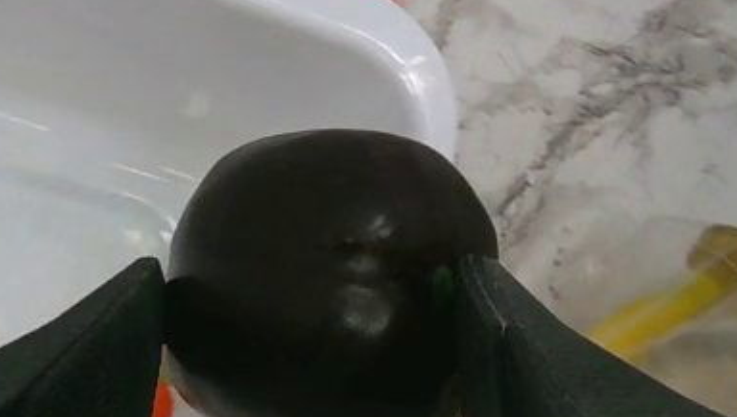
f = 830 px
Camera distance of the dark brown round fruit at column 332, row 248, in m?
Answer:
0.142m
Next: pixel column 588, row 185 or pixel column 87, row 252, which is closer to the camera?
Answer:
pixel column 87, row 252
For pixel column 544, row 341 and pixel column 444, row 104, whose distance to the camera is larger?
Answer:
pixel column 444, row 104
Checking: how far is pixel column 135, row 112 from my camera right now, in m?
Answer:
0.352m
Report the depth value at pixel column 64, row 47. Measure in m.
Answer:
0.306m
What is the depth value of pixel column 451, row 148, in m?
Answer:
0.281m
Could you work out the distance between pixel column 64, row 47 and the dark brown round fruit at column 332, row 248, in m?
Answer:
0.208m
